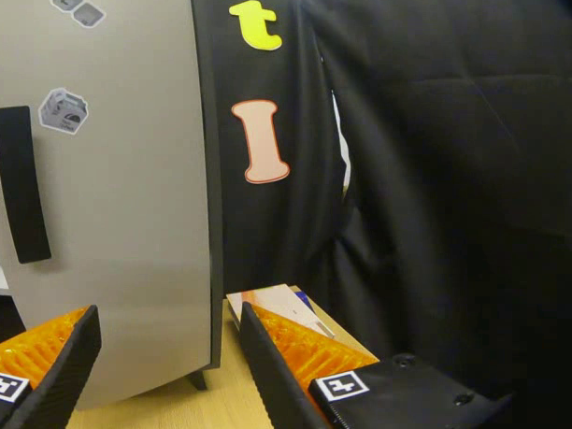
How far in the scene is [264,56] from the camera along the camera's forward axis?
98.2cm

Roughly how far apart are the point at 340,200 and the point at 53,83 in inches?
43.00

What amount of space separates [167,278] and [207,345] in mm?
183

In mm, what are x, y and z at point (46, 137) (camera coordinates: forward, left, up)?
(210, 228, 84)

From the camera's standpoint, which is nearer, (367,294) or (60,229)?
(60,229)

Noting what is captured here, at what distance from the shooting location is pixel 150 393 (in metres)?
0.50

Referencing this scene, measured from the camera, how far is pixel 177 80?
28.7 cm

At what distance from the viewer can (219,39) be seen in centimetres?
86.6

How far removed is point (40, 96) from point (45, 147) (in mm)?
61

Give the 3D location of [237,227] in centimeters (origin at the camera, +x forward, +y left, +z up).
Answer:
(97.8, 15.8, -4.9)

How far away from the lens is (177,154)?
314 millimetres

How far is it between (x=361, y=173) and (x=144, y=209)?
0.90 m

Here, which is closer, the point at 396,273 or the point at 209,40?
the point at 209,40

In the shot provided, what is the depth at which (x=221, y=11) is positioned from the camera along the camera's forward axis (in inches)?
33.91

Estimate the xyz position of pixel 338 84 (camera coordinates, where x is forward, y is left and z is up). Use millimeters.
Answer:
(1043, -243, 538)

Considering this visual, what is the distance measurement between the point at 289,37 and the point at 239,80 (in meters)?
0.37

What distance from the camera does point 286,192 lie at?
3.596ft

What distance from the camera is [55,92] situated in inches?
7.96

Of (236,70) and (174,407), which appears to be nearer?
(174,407)

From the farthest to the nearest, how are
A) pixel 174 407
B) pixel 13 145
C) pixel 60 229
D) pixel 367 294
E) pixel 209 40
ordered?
pixel 367 294, pixel 174 407, pixel 209 40, pixel 60 229, pixel 13 145

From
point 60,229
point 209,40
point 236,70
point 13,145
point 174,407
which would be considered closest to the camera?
point 13,145

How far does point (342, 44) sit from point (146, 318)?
44.45 inches

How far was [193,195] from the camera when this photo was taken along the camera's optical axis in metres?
0.34
